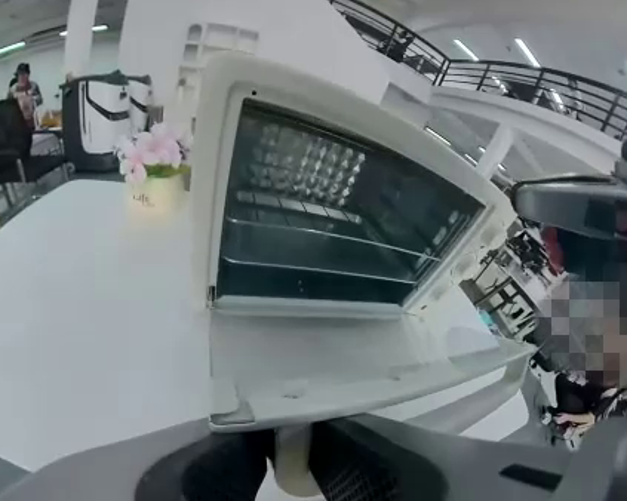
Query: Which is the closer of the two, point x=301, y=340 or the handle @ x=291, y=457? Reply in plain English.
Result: From the camera's viewpoint, the closer of point x=301, y=340 and the handle @ x=291, y=457 is the handle @ x=291, y=457.
